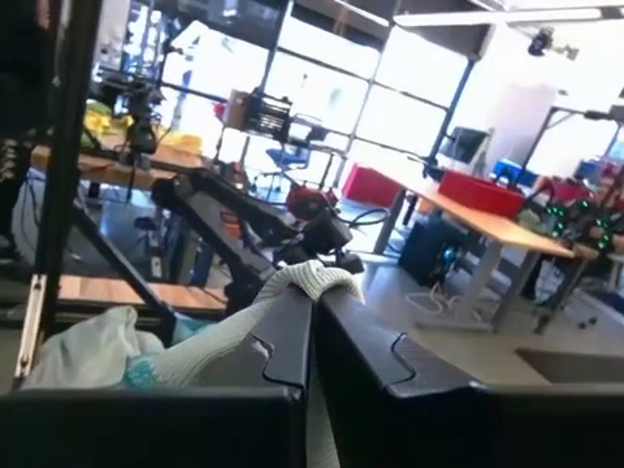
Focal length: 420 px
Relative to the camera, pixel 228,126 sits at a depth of 4.5 metres.
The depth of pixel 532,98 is 4.7 metres.
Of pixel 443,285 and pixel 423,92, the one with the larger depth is pixel 423,92.
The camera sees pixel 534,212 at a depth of 3.6 metres.
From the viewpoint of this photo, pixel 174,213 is 0.9 metres away.
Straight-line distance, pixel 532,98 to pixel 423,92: 1.1 metres.
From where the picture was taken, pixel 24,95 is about 1.5 metres away.
